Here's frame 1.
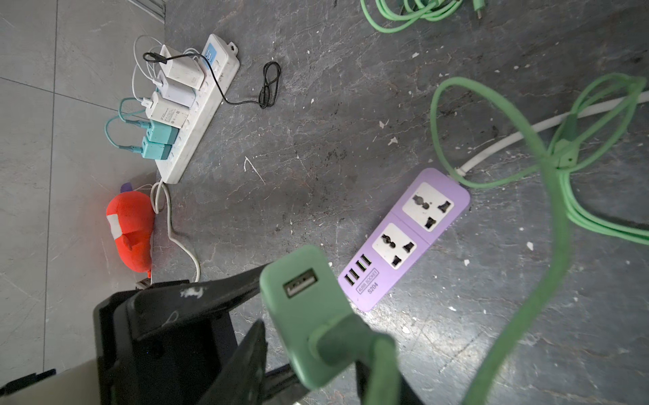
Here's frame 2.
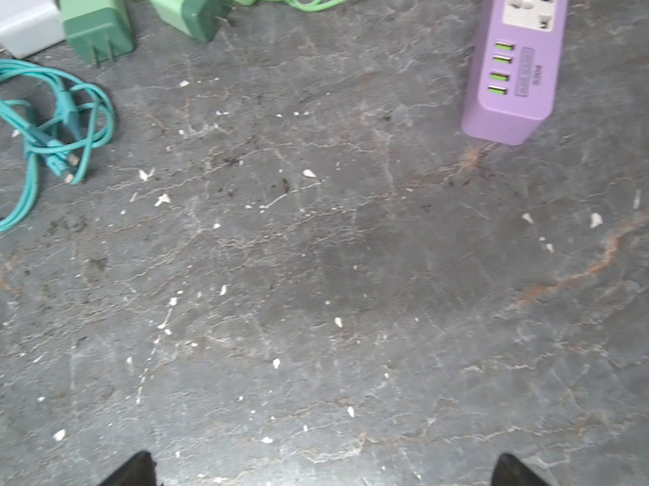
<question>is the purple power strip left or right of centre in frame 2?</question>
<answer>Right.</answer>
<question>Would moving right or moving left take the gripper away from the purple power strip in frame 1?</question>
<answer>Left.</answer>
